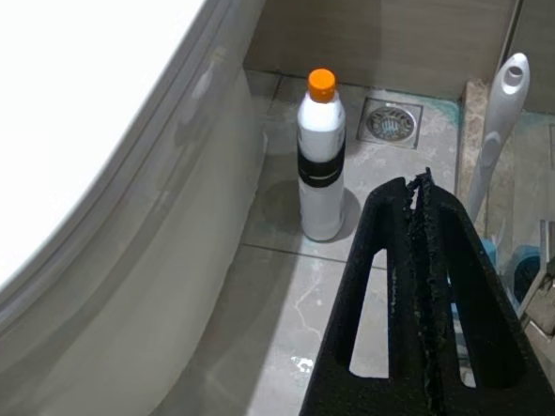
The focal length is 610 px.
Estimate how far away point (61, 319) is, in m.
0.423
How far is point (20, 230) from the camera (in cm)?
36.2
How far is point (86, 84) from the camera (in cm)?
42.6
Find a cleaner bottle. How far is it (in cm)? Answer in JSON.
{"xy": [320, 156], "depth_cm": 74.1}
